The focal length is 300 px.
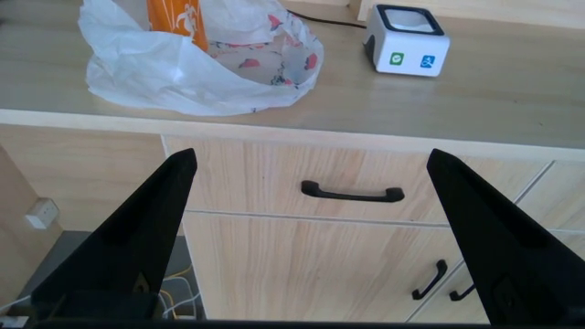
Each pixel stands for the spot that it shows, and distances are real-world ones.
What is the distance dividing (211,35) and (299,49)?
0.500ft

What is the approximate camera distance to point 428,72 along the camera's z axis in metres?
0.44

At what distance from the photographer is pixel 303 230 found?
1.444 ft

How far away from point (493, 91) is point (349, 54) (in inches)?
8.62

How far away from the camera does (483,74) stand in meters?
0.48

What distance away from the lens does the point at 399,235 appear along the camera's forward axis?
17.69 inches

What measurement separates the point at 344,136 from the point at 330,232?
17.7 cm

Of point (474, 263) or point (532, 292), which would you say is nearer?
point (532, 292)

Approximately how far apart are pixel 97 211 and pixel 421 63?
1.24 meters

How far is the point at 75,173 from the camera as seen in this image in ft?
3.35

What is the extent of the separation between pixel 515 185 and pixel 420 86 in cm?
17.7

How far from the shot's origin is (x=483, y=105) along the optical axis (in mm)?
398

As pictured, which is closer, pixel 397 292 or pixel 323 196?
pixel 323 196

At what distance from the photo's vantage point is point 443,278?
538 mm

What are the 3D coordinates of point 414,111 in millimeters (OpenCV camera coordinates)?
(150, -71, 368)

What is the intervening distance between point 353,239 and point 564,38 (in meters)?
0.67

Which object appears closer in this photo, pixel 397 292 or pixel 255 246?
pixel 255 246

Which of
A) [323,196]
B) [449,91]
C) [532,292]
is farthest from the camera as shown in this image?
[449,91]

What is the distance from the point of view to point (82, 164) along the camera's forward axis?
0.99 metres

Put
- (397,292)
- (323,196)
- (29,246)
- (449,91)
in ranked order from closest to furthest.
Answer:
(323,196) < (449,91) < (397,292) < (29,246)

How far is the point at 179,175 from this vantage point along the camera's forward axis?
109mm

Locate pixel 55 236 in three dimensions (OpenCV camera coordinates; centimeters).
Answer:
(-95.6, 26.8, 119.7)

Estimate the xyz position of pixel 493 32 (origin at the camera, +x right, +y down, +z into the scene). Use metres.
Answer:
(0.431, -0.295, 0.639)
